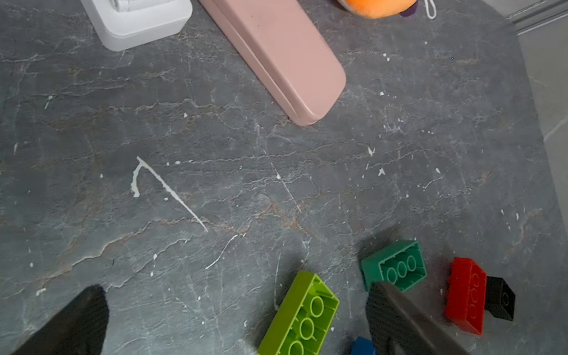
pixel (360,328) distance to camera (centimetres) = 29.8
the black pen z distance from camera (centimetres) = Not in frame.
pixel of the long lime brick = (301,325)
